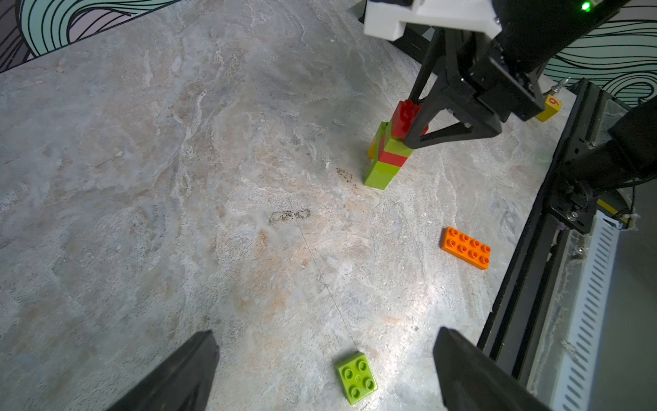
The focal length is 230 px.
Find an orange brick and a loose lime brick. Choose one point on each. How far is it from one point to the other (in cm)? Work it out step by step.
Orange brick: at (465, 247), depth ~ 31.6 cm
Loose lime brick: at (357, 377), depth ~ 24.4 cm
Difference in the image plane ~ 19.8 cm
Depth difference = 31.6 - 24.4 = 7.2 cm
Distance = sqrt(difference in the image plane**2 + depth difference**2) = sqrt(19.8**2 + 7.2**2) = 21.1 cm
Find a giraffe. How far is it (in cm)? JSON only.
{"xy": [387, 157], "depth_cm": 28.8}
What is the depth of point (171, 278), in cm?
26.1
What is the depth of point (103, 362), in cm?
22.6
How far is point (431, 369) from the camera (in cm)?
26.3
